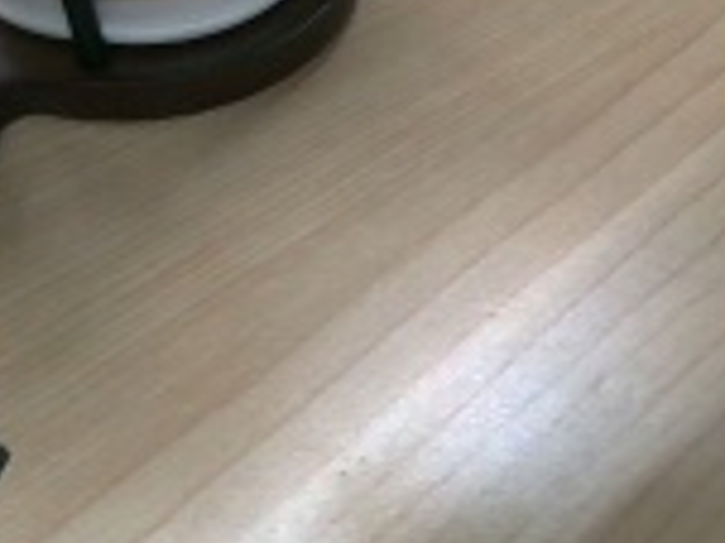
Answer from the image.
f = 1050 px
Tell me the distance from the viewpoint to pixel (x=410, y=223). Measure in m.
0.214
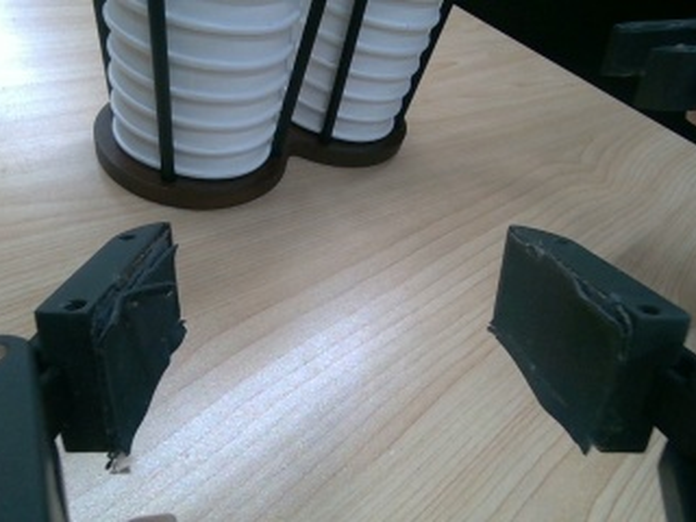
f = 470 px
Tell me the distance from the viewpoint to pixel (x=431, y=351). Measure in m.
0.221
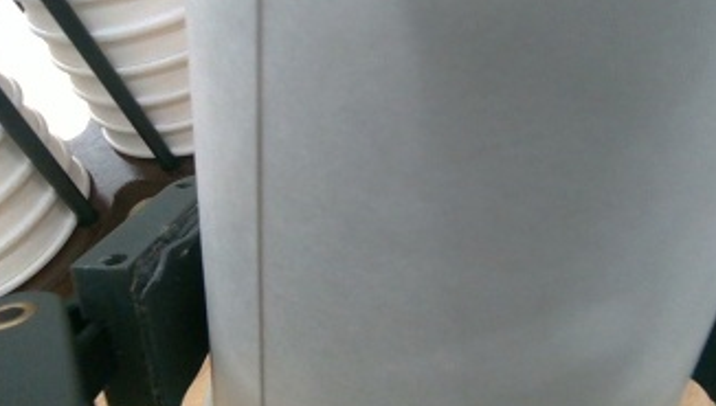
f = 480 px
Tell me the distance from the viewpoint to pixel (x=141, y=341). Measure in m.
0.071
